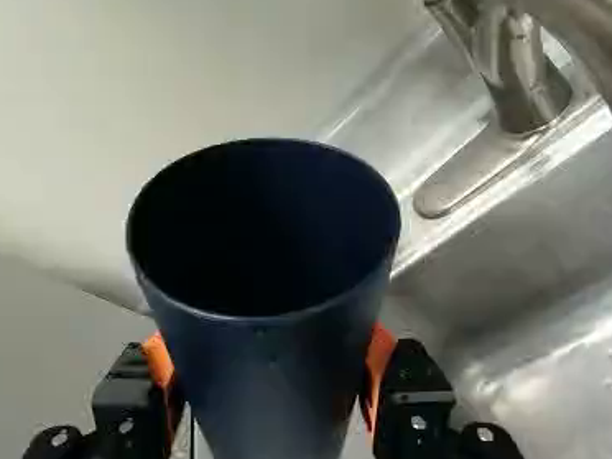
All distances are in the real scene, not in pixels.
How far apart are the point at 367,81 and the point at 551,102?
171 mm

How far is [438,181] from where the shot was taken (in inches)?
16.45

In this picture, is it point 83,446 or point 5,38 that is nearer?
point 83,446

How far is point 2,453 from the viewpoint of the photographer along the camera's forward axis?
0.296m

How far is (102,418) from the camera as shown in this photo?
111mm

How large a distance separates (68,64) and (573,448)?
2.053 ft

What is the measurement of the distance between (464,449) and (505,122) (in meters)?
0.325

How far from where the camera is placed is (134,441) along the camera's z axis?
110 millimetres

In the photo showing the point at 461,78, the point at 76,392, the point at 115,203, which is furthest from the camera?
the point at 115,203

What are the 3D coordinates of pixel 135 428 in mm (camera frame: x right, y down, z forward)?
(-52, 61, 113)

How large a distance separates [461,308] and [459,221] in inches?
4.48

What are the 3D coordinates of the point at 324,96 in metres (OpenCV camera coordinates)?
(0.019, -0.144, 0.440)

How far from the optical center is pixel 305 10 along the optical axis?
38.4cm

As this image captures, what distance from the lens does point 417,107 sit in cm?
43.8

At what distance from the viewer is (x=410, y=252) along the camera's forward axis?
406mm

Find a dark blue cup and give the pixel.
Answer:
[278, 369]

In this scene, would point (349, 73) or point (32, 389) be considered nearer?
point (32, 389)

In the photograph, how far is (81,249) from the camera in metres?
0.501
